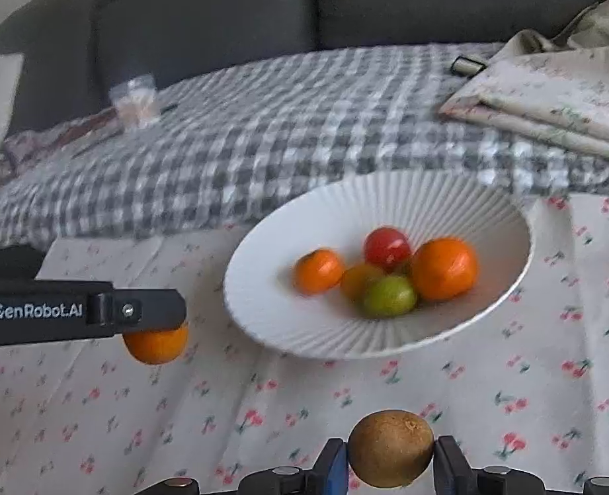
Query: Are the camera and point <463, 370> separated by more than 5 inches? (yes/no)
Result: Yes.
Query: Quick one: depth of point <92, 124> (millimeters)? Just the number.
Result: 1027
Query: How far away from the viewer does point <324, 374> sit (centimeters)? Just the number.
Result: 30.2
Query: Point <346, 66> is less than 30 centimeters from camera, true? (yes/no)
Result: No.
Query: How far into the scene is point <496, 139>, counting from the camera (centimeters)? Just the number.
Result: 41.3
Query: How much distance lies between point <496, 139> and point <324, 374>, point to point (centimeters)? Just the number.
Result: 26.2
